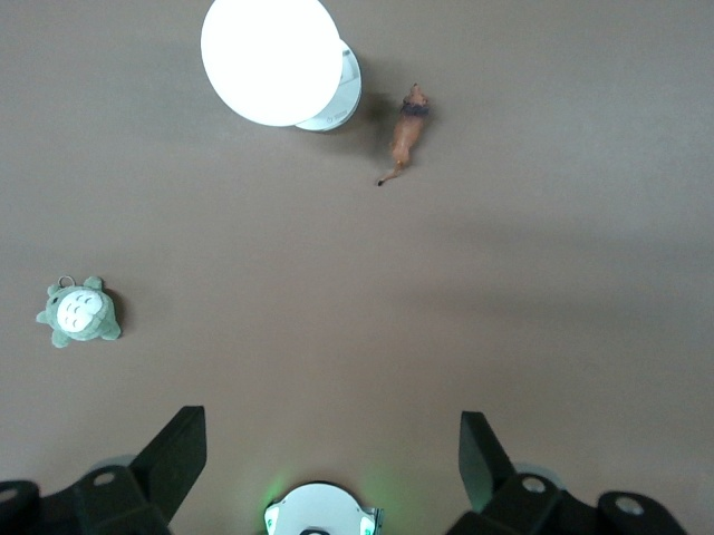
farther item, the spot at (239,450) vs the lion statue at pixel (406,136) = The spot at (239,450).
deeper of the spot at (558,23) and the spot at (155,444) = The spot at (558,23).
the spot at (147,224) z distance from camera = 62.1 centimetres.
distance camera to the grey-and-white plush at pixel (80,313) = 59.5 centimetres.
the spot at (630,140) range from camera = 57.5 centimetres.
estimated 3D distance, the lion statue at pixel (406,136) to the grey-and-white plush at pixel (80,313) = 50.3 centimetres.
